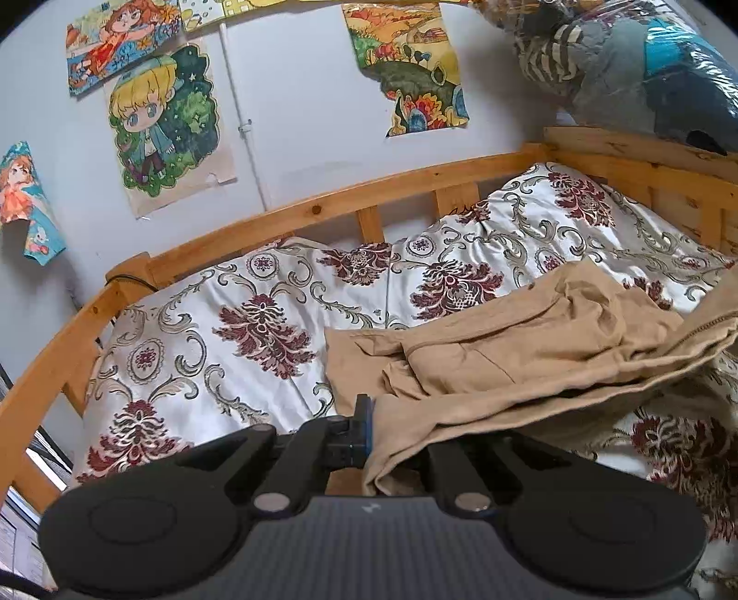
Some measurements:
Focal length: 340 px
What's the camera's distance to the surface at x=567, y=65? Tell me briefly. It's 48.0 cm away.
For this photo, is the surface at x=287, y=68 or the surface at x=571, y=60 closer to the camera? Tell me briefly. The surface at x=571, y=60 is closer to the camera.
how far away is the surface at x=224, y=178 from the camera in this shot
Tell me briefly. Maybe 65.3 cm.
